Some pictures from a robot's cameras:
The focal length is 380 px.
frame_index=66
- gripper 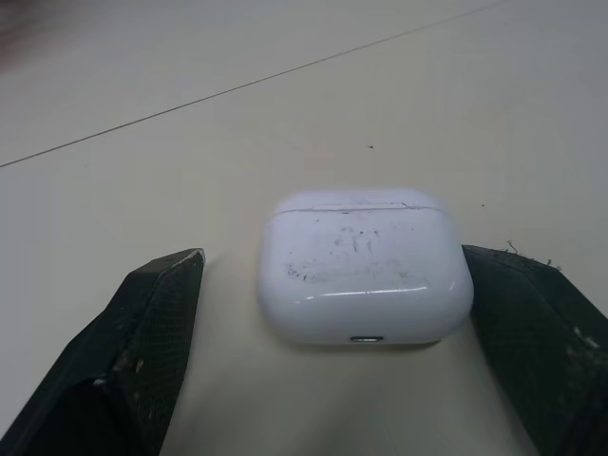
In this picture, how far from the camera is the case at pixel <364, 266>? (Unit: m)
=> about 0.083 meters
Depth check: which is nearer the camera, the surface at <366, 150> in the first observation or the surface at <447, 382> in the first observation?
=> the surface at <447, 382> in the first observation
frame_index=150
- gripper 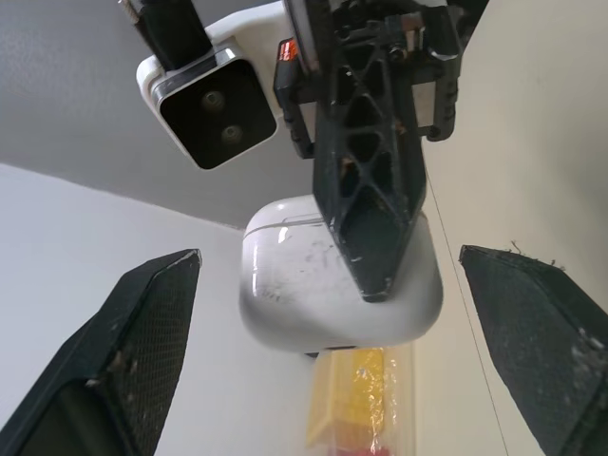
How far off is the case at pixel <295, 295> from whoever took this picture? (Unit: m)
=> about 0.091 meters
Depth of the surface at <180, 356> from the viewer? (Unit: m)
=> about 0.084 meters
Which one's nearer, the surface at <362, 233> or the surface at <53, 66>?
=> the surface at <362, 233>
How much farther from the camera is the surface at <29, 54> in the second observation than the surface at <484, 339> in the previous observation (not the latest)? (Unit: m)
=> 0.596 meters
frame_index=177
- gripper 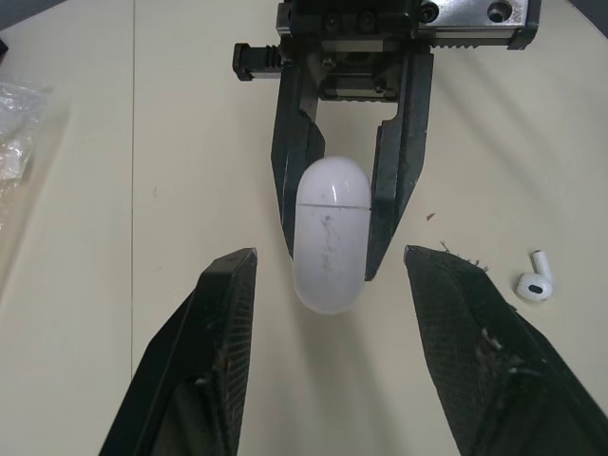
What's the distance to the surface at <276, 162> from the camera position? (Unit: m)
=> about 0.124 meters
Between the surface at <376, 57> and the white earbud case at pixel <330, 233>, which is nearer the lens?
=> the white earbud case at pixel <330, 233>
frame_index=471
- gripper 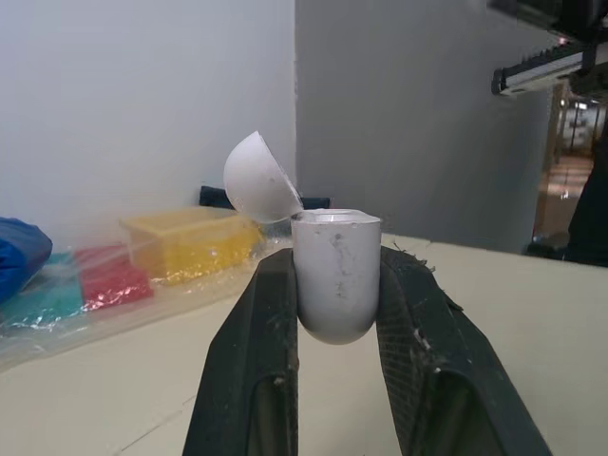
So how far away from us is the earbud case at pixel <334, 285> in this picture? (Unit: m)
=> about 0.079 meters
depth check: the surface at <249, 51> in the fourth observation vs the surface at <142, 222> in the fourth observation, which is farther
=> the surface at <249, 51> in the fourth observation
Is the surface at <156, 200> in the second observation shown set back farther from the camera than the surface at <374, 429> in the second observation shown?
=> yep
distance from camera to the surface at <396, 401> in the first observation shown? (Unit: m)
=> about 0.084 meters
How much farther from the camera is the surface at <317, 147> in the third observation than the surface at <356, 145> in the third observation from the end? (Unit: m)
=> 0.050 meters
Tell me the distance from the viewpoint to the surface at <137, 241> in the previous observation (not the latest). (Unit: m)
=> about 0.308 meters
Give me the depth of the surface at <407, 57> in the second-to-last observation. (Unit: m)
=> about 0.120 meters
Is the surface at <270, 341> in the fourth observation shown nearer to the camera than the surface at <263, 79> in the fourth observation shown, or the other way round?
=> the surface at <270, 341> in the fourth observation shown
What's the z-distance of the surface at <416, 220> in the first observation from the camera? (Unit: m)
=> about 0.091 meters
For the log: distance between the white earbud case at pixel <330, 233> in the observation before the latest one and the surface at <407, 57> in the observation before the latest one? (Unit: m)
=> about 0.068 meters
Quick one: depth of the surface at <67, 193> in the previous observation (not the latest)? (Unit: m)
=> about 0.364 meters
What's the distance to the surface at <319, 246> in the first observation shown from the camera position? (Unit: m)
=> about 0.087 meters
